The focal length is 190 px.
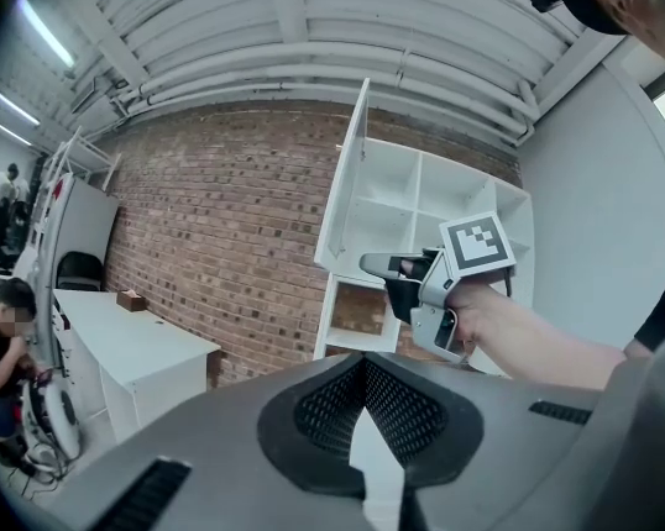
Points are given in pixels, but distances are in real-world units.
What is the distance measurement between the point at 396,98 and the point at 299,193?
3.184 feet

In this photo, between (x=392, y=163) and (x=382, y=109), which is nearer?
(x=392, y=163)

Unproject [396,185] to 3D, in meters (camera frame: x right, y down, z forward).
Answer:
(0.355, -0.459, 0.972)

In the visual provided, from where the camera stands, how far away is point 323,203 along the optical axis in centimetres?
106.8

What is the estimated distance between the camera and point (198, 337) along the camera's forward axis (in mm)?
1014

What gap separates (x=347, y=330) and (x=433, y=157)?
953 mm

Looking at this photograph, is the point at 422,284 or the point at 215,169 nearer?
the point at 422,284

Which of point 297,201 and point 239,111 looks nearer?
point 297,201

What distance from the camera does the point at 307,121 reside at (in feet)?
3.799

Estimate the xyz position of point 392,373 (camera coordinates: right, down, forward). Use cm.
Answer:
(2.8, 5.3, 8.0)

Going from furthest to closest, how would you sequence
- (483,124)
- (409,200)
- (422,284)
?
1. (483,124)
2. (409,200)
3. (422,284)

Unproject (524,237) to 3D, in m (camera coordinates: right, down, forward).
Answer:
(1.042, -0.155, 0.701)

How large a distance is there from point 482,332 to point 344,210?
21.16 inches

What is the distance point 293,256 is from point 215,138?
46.53 inches

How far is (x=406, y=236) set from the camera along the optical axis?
79.6 centimetres

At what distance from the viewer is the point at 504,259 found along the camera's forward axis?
13.3 centimetres

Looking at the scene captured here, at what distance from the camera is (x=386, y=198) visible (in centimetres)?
96.8

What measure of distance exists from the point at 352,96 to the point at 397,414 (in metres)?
1.715

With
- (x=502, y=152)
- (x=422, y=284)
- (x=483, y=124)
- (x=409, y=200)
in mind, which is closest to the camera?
(x=422, y=284)

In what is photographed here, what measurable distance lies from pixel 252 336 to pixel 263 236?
578 millimetres

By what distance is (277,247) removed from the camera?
105.6cm

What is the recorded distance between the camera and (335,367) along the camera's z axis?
0.091 m

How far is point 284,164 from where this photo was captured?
1118 mm
